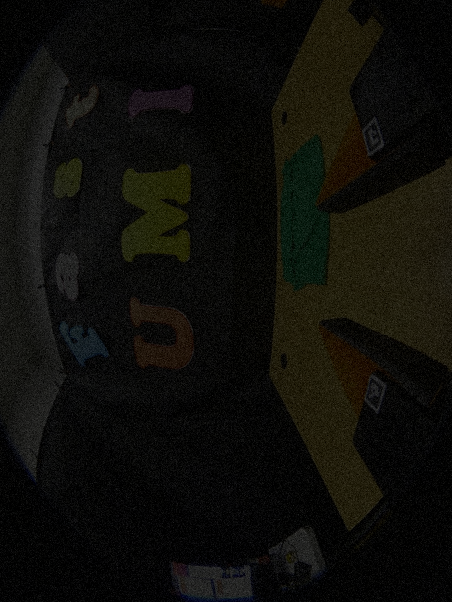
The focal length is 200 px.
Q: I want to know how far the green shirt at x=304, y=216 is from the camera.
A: 43.6 cm
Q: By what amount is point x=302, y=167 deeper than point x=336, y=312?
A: 5.3 cm
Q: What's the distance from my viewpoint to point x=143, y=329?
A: 73.4 cm
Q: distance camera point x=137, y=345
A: 74.7 cm
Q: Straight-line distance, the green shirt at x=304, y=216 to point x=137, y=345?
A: 81.1 cm
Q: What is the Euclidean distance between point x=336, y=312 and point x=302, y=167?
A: 37.1 cm
